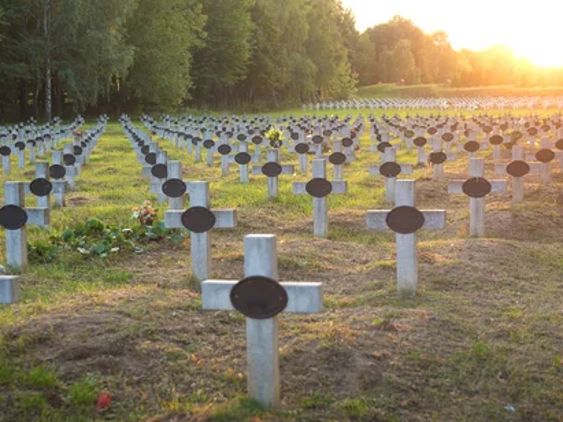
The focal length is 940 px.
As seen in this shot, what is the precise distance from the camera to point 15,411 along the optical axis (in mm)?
5038

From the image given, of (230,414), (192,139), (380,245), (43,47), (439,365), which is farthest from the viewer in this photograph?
(43,47)

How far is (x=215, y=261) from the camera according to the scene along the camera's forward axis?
908 cm

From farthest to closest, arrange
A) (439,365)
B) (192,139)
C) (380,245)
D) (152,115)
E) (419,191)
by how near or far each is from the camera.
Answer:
1. (152,115)
2. (192,139)
3. (419,191)
4. (380,245)
5. (439,365)

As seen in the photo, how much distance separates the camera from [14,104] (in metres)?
63.0

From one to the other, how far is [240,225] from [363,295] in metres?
4.05

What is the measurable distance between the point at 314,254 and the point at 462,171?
31.5 ft

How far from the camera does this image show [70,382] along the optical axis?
5.49 meters

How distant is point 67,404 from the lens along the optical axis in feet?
16.9

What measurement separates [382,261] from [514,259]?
1.32 metres

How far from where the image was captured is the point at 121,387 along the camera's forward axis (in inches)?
213

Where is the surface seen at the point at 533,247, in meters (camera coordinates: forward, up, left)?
(10.15, -0.39, -2.69)

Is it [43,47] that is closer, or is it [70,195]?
[70,195]

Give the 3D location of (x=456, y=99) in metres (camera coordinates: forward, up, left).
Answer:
(78.96, 9.30, -14.60)

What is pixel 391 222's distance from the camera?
24.8 ft

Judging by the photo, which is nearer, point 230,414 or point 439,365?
point 230,414

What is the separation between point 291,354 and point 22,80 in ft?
172

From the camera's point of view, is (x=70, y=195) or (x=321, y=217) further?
(x=70, y=195)

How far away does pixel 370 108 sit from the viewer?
73073 millimetres

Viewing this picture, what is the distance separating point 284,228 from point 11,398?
680 centimetres

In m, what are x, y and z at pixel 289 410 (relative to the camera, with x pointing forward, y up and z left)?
(4.94, -1.05, -0.04)

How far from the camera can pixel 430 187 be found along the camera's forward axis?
16.0 meters

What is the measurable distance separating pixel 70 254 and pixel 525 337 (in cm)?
482
